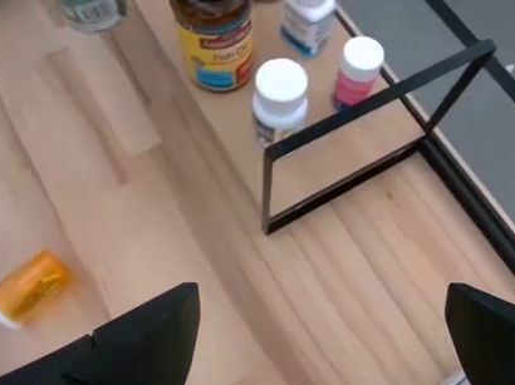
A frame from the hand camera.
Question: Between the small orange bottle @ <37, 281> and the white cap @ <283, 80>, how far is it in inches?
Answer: 11.5 in.

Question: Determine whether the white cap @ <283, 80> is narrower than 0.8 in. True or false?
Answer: False.

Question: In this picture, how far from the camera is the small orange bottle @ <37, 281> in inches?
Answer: 14.9 in.

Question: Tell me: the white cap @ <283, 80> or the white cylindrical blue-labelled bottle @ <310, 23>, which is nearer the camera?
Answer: The white cap.

